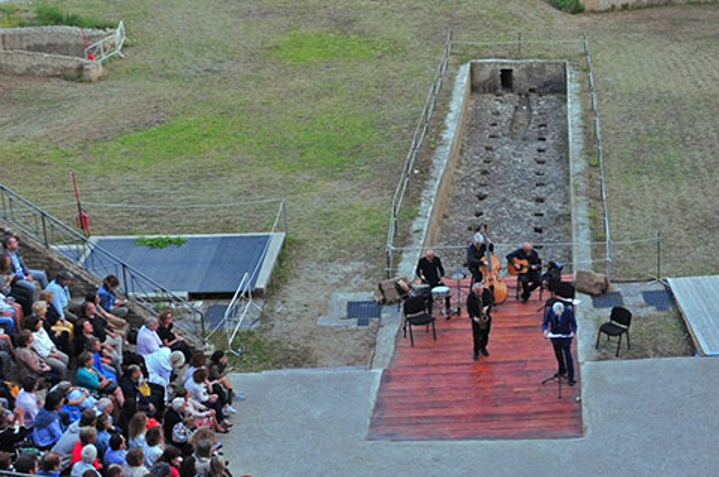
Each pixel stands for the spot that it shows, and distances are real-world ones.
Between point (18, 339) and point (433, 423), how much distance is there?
414 cm

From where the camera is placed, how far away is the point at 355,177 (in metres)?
19.4

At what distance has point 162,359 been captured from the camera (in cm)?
1211

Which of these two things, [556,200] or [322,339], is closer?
[322,339]

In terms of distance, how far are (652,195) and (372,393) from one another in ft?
24.5

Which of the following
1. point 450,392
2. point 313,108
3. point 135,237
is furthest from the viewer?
point 313,108

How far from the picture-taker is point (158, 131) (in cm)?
2219

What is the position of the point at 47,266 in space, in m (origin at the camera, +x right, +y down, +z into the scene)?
(-3.71, 0.30, 14.47)

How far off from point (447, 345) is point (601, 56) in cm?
1467

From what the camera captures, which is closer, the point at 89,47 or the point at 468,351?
the point at 468,351

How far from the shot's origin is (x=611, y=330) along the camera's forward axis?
13049mm

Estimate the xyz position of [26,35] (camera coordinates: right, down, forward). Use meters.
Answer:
(-7.79, -4.83, 27.92)

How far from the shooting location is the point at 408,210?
58.7 feet

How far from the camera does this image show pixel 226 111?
23.2 metres

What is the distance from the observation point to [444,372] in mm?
13198

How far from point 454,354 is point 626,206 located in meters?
5.58

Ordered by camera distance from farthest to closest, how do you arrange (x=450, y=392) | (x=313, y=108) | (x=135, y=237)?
(x=313, y=108), (x=135, y=237), (x=450, y=392)

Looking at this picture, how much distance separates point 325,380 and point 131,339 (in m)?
2.16

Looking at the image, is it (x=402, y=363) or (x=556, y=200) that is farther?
(x=556, y=200)

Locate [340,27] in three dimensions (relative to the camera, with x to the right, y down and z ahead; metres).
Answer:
(-0.48, -5.37, 29.16)

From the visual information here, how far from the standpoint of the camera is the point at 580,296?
1497cm

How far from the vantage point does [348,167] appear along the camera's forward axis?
19936 millimetres

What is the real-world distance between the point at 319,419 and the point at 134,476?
363 cm
